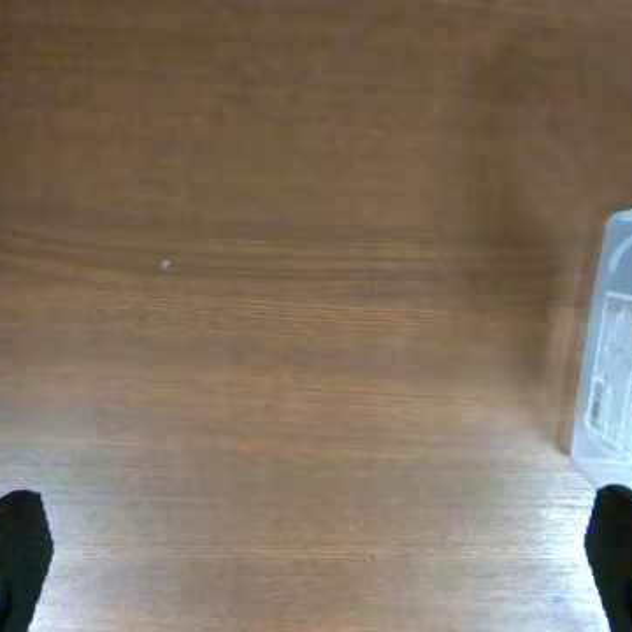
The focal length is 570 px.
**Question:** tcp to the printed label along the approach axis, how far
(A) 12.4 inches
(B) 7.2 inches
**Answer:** B

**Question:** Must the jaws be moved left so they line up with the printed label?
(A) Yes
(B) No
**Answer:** B

